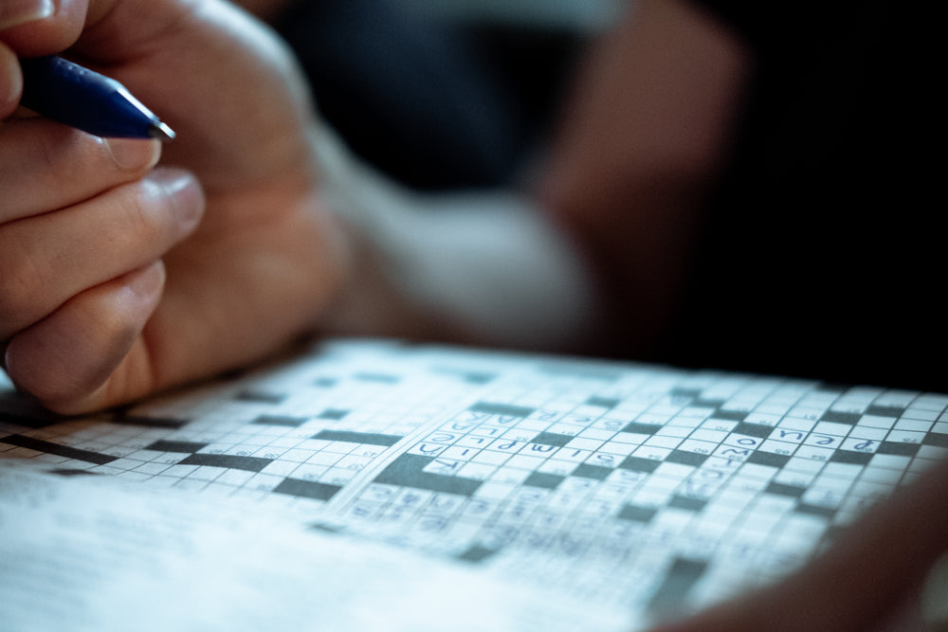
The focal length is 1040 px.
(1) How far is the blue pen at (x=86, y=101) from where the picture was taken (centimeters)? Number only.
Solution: 23.5
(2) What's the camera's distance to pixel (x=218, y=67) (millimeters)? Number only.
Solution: 297
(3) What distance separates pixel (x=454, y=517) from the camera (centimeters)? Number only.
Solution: 21.3
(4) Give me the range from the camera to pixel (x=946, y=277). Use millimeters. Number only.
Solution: 333
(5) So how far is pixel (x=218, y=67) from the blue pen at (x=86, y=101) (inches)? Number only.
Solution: 2.7
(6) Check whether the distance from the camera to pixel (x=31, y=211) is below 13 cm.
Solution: No.
